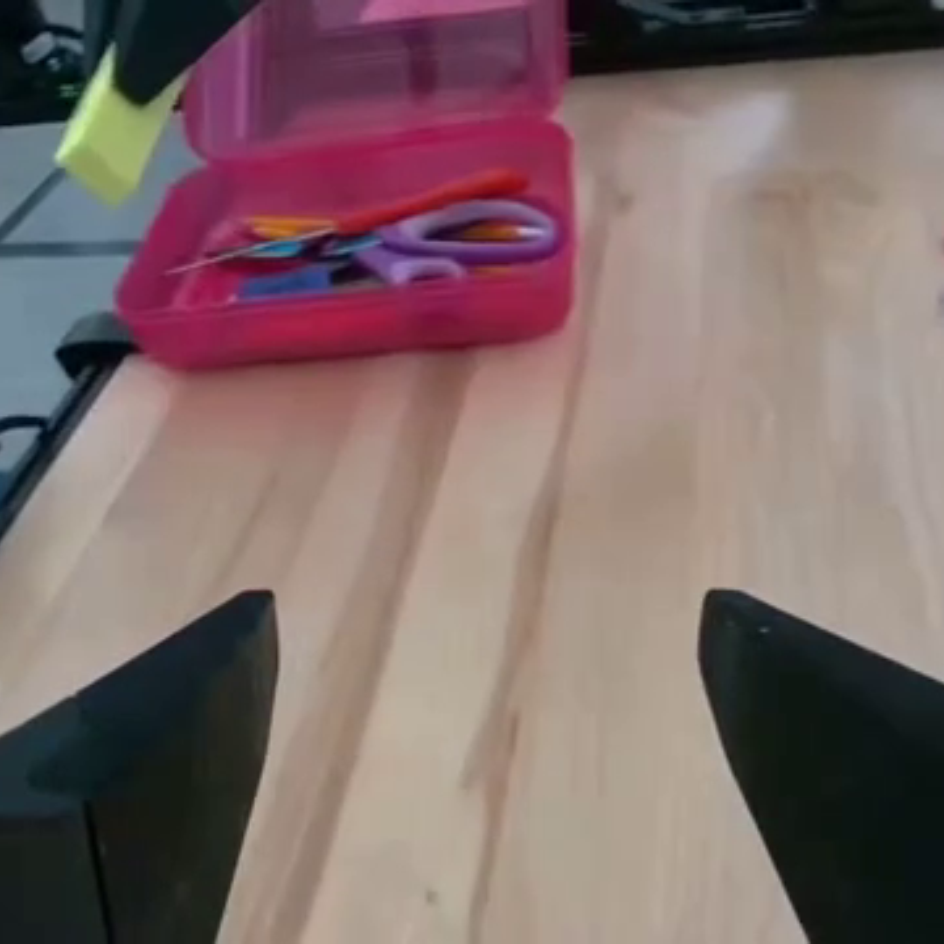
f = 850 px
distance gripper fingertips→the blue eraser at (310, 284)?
Something like 326mm.

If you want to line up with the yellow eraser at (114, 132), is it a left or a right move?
Confirmed: left.

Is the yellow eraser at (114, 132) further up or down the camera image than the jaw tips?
In the camera image, the yellow eraser at (114, 132) appears further up.

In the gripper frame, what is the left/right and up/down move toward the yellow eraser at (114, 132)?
Shift 86mm to the left and 62mm up.

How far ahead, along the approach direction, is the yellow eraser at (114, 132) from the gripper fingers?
Estimated 141mm.

